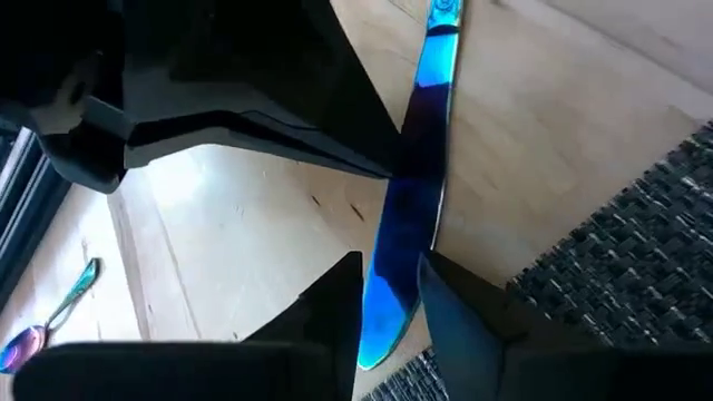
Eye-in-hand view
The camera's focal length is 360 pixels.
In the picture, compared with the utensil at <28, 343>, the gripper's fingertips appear higher.
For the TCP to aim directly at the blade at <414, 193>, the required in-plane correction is 0.7cm to the right and 2.0cm up.
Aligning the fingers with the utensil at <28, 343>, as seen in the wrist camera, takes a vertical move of 14.9cm down.
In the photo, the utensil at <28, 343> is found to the left of the gripper.
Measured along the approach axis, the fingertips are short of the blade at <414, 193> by 1.1cm.
